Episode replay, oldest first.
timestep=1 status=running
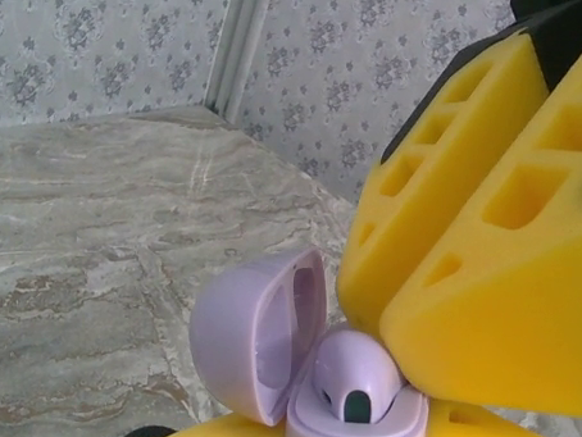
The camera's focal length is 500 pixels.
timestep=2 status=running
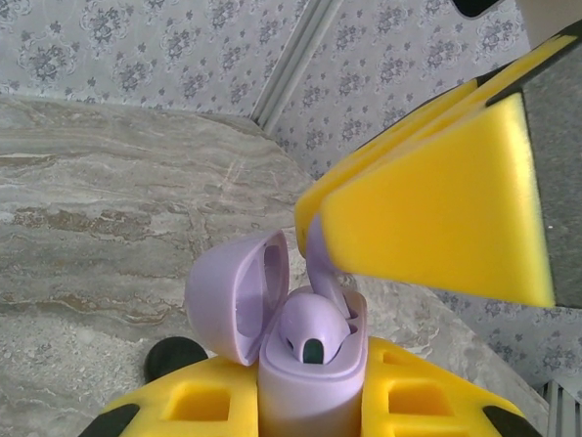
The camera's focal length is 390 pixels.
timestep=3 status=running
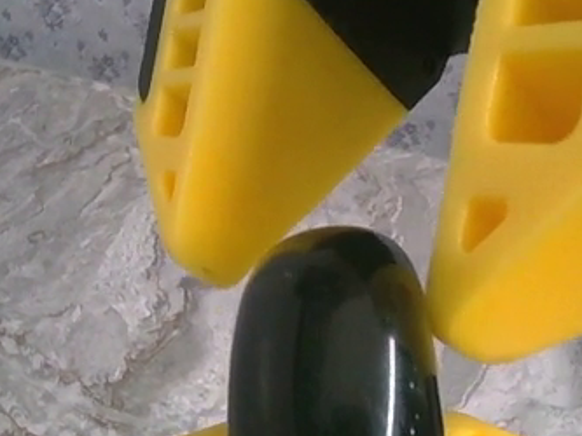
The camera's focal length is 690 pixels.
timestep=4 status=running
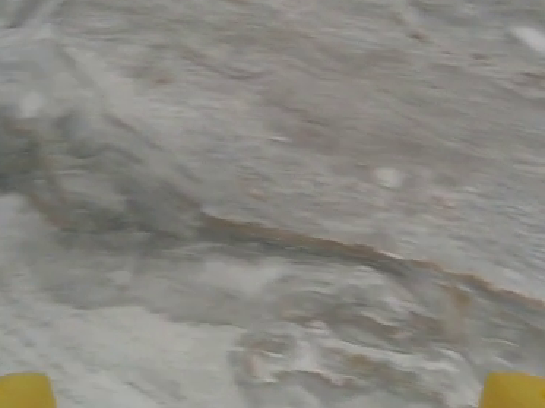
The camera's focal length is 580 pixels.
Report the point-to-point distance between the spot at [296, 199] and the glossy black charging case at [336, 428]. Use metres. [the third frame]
The 3D distance between the spot at [296, 199] and the glossy black charging case at [336, 428] comes to 0.079 metres.
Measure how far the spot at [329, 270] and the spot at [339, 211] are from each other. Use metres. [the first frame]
From the spot at [329, 270] to the spot at [339, 211] it is 0.137 metres.
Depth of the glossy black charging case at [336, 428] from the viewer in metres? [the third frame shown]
The photo places the glossy black charging case at [336, 428] at a depth of 0.058 metres.
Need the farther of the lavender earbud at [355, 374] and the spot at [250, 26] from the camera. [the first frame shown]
Between the lavender earbud at [355, 374] and the spot at [250, 26], the object deeper in the scene is the spot at [250, 26].
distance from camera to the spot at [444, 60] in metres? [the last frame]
The depth at the spot at [444, 60] is 0.292 metres.
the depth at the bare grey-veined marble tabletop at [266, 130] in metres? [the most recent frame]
The bare grey-veined marble tabletop at [266, 130] has a depth from the camera of 0.277 metres.
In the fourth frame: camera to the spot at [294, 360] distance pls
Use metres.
The spot at [294, 360] lies at roughly 0.238 metres from the camera.
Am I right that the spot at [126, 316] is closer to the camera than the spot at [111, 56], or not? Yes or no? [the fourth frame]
yes
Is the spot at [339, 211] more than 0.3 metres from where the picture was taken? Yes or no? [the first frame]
yes
